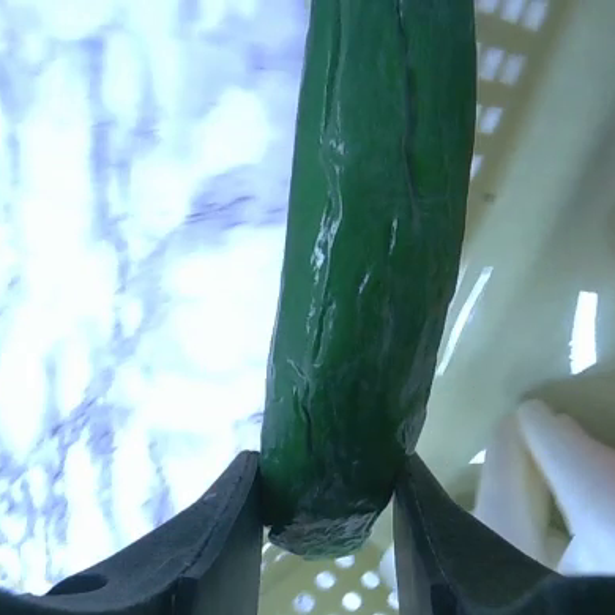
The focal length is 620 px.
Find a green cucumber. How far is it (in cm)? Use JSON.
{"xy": [388, 95], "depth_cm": 8.9}
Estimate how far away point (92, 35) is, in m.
0.294
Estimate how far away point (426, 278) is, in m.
0.103
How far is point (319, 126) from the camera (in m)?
0.092
